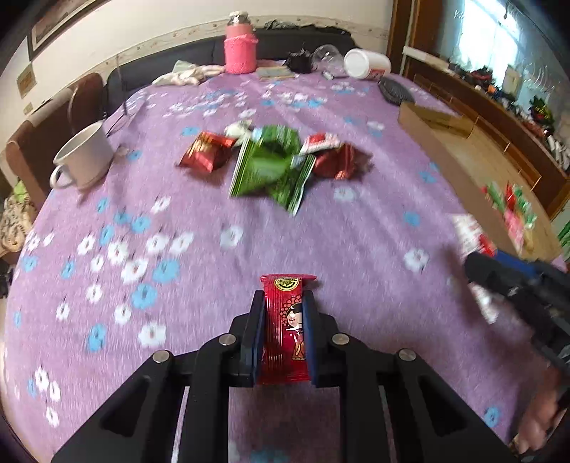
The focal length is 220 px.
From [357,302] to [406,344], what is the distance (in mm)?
46

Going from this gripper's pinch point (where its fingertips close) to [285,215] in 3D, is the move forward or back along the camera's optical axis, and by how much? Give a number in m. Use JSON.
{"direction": "forward", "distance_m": 0.044}

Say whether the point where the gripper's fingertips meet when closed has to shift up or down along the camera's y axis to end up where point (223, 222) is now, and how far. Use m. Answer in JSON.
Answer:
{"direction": "up", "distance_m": 0.048}

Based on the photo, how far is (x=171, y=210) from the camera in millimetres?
177

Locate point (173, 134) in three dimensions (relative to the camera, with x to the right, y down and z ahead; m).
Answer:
(-0.157, -0.151, 0.258)

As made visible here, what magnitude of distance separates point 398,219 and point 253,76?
1.559 ft

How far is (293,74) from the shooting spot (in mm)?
414

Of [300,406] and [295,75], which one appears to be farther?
[295,75]

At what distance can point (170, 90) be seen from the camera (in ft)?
1.35

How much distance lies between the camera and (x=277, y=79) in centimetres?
39.3

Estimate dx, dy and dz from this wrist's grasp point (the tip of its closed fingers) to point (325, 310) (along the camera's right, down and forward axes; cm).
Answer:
(2.7, 1.0, 0.1)

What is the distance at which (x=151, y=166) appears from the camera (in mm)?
217

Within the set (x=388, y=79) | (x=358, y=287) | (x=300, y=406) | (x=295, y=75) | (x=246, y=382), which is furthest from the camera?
(x=295, y=75)

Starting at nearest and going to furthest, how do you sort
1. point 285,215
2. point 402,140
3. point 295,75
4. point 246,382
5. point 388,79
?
point 246,382
point 285,215
point 402,140
point 388,79
point 295,75

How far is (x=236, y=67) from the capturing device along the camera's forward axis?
0.42 meters

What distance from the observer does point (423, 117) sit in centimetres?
27.6

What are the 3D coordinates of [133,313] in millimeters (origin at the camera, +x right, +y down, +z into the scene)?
(-107, 53, 123)

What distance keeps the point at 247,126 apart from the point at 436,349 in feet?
0.97

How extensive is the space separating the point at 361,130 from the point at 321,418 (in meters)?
0.30

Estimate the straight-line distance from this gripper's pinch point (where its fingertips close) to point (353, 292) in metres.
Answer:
0.05

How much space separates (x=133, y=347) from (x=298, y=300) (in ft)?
0.39

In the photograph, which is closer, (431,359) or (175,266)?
(431,359)

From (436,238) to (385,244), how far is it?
5.7cm

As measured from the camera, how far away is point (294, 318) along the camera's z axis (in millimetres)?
105

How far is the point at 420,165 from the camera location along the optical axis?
223 mm

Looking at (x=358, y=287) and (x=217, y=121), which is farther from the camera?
(x=217, y=121)

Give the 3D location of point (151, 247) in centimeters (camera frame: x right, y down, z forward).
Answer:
(-10.7, 0.7, 15.4)
